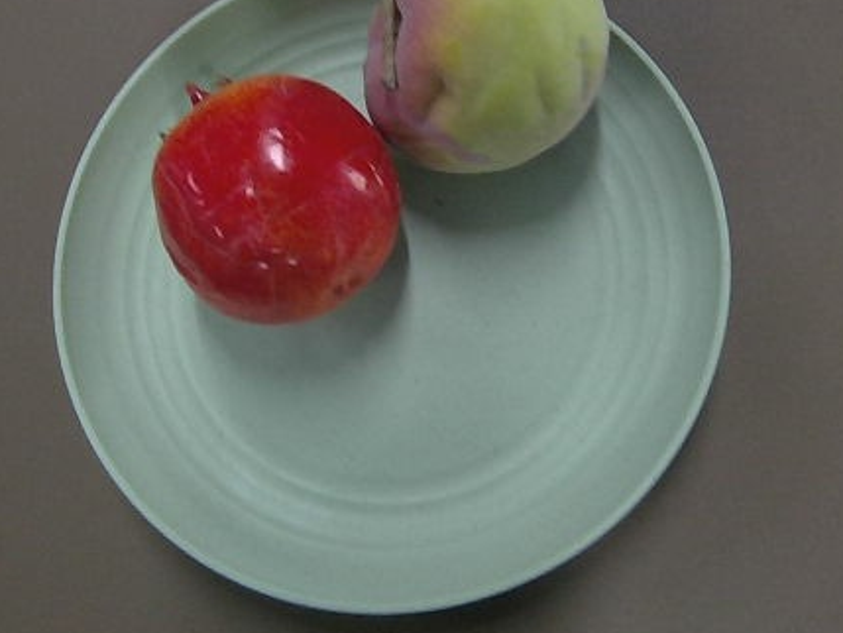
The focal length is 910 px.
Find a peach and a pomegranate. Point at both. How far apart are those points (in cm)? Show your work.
Peach: at (490, 42), depth ≈ 26.5 cm
Pomegranate: at (278, 197), depth ≈ 27.0 cm
Gap in the image plane ≈ 7.7 cm
Depth gap = 27.0 - 26.5 = 0.5 cm
Straight-line distance = √(gap in the image plane² + depth gap²) = √(7.7² + 0.5²) = 7.7 cm
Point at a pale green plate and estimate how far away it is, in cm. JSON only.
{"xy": [450, 455], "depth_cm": 31.4}
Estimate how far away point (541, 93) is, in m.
0.274
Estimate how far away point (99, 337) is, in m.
0.315
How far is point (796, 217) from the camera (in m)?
0.323
